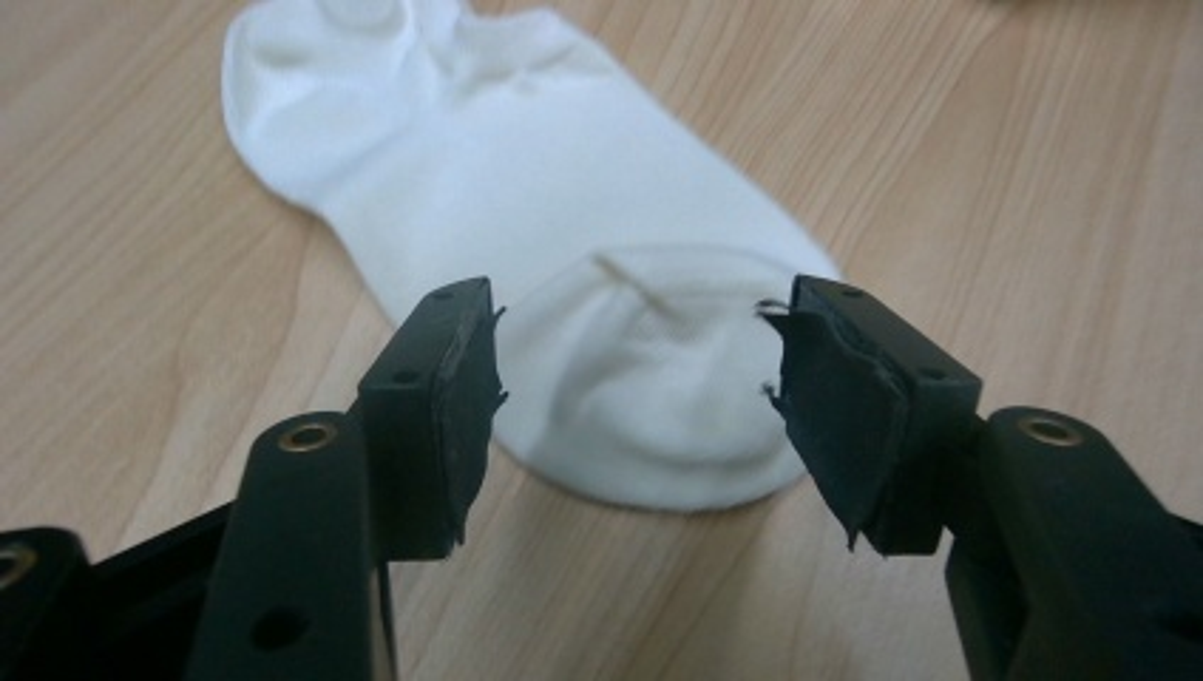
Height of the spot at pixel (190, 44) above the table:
0.0 cm.
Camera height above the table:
11.8 cm.
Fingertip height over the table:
1.6 cm.
